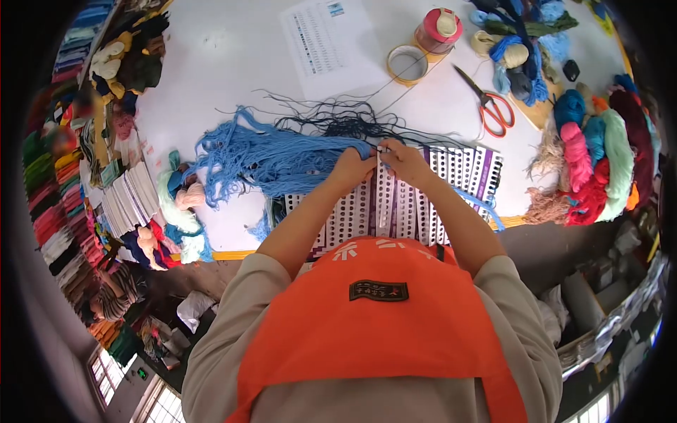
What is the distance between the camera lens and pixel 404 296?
0.669 feet

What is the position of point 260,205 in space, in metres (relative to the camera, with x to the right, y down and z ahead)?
(-0.268, -0.027, 0.646)

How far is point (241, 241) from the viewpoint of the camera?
743 mm

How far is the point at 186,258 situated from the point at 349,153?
0.889 metres

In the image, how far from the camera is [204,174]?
629 mm

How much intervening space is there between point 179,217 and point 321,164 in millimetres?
610

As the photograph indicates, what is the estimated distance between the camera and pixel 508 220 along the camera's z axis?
0.517 meters

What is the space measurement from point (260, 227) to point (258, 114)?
35.9 cm

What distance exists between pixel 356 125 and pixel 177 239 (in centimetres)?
90.7

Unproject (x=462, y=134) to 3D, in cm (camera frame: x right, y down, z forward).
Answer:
(28.6, -19.5, 45.0)

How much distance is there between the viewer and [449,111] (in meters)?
0.434

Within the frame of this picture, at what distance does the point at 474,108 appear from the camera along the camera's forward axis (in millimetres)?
412

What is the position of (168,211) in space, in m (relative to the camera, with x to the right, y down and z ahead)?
(-0.677, -0.011, 0.622)

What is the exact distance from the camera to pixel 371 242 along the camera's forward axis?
0.282 m

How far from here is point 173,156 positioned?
61.1 cm

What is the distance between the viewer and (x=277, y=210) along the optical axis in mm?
585

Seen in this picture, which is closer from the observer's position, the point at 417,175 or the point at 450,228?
the point at 450,228

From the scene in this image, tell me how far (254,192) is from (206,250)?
0.425 meters

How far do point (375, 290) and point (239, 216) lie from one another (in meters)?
0.624
